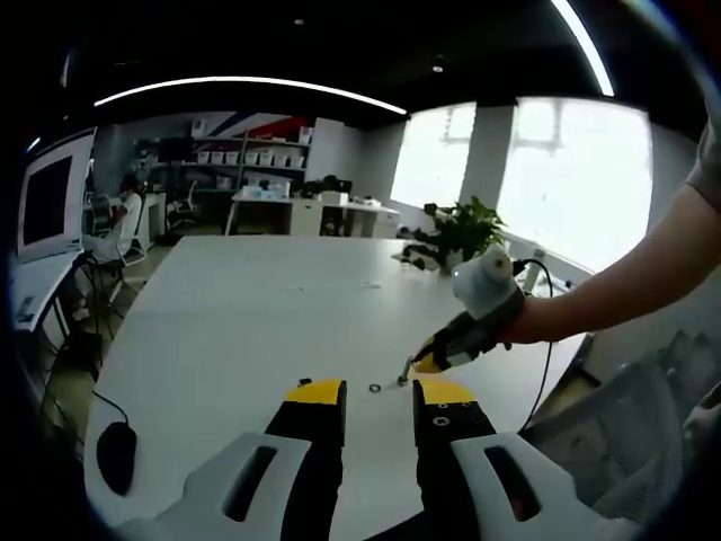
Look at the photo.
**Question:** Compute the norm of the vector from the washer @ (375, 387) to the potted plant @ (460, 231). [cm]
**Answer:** 79.3 centimeters

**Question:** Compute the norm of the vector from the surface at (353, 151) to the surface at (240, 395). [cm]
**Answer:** 584.3 centimeters

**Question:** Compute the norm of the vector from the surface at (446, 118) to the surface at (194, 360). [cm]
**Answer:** 430.3 centimeters

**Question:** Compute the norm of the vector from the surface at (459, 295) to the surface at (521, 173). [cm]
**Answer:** 288.8 centimeters

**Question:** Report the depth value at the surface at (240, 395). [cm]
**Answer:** 28.0 centimeters

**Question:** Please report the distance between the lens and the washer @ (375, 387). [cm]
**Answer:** 36.1 centimeters

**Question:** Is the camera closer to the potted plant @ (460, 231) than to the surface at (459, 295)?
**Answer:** no

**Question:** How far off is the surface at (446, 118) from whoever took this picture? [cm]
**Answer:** 321.6 centimeters

